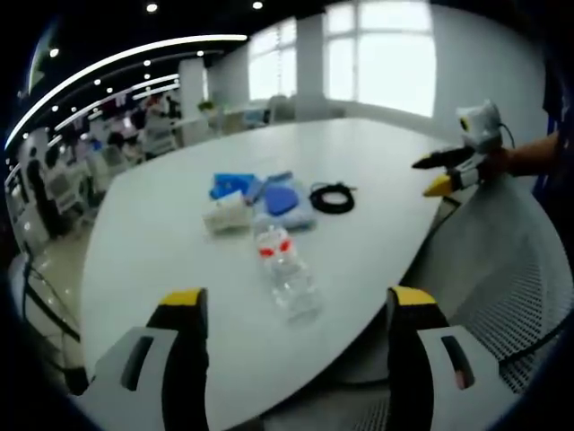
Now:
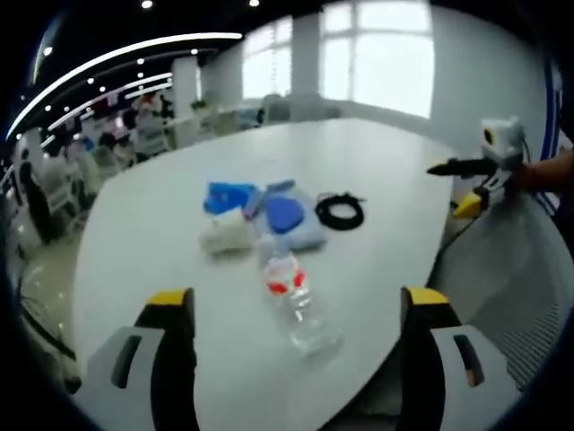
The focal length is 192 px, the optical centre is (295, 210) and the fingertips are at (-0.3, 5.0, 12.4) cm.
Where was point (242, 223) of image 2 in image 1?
[243, 206]
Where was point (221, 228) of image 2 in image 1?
[224, 209]
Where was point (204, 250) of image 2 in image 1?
[208, 228]
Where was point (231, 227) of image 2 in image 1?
[233, 209]
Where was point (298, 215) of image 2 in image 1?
[293, 201]
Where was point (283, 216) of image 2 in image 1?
[280, 202]
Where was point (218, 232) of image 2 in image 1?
[221, 212]
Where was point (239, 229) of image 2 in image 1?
[239, 211]
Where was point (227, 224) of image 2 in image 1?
[229, 207]
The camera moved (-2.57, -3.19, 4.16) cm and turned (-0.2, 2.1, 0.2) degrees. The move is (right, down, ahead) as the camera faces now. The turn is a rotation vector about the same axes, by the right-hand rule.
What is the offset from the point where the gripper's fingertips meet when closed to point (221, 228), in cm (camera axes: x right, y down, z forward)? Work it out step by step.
Same point in image 1: (224, 209)
Lens distortion: too large to triangulate
Estimated depth ≈ 27.8 cm
Right of the camera ≈ -11.2 cm
Down from the camera ≈ 2.8 cm
From the fingertips = (right, down, depth) - fingertips = (-11.2, 2.8, 27.8) - (-0.3, 5.0, 12.4) = (-10.9, -2.2, 15.4) cm
Between the fingers? no
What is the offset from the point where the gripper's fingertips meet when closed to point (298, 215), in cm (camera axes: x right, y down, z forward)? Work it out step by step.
Same point in image 1: (293, 201)
Lens distortion: small
Without the rotation = (293, 201) rotated by (0.2, -2.1, -0.2) degrees = (286, 200)
Parallax in y = 200 - 215 = -15 px
Pixels from centre = 200 - 210 = -10 px
Depth = (focal length * move down - pixels from centre * move ahead) / parallax = (192 * (-3.19) - (-10) * 4.16) / (-15) = (-612.48 - (-41.6)) / (-15) = -570.88 / (-15) = 38.1 cm
Right of the camera = (x - centre x) * depth / focal length = (298 - 295) * 38.1 / 192 = 0.6 cm
Down from the camera = (y - centre y) * depth / focal length = (215 - 210) * 38.1 / 192 = 1.0 cm
From the fingertips = (right, down, depth) - fingertips = (0.6, 1.0, 38.1) - (-0.3, 5.0, 12.4) = (0.9, -4.0, 25.7) cm
Between the fingers? no
